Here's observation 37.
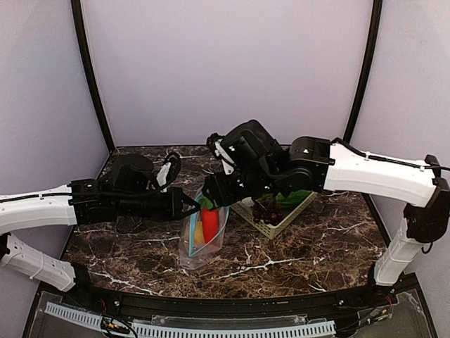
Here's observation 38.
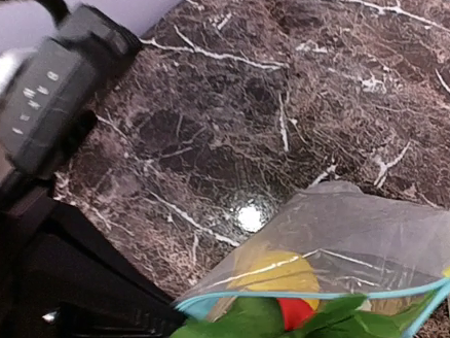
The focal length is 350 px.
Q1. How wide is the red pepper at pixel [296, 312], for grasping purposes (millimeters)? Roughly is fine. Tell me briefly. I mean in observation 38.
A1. I'd estimate 11 mm.

